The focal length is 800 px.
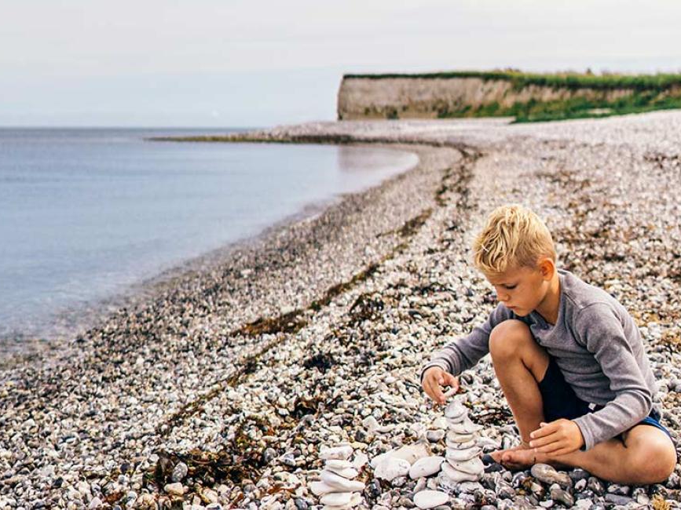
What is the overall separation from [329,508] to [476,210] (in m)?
11.2

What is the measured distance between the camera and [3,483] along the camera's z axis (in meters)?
5.75

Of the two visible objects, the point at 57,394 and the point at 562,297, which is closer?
the point at 562,297

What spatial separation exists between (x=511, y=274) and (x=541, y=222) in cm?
29

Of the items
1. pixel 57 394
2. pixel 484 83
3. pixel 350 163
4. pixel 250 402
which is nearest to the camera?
pixel 250 402

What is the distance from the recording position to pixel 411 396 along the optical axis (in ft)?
18.4

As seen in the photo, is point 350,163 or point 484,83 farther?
point 484,83

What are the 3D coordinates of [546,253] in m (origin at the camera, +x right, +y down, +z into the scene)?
(0.98, -0.01, 3.76)

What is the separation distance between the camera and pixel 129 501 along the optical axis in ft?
15.5

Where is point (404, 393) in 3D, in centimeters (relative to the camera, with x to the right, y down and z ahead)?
(45, 98, 564)

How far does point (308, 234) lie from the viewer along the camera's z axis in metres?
16.3

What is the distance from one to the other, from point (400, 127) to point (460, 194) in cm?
4401

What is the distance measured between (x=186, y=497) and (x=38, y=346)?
224 inches

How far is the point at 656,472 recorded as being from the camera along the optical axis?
3.92m

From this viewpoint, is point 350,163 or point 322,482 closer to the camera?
point 322,482

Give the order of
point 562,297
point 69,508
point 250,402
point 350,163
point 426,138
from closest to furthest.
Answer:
point 562,297
point 69,508
point 250,402
point 350,163
point 426,138

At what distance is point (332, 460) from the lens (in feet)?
14.7

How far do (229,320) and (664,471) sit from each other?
21.4ft

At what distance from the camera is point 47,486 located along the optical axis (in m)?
5.42

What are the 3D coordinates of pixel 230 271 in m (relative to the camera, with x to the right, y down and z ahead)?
(-1.81, 0.28, 13.09)

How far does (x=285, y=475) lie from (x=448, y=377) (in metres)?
1.18

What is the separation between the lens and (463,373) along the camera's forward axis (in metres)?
5.92

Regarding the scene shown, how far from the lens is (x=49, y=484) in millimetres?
5455
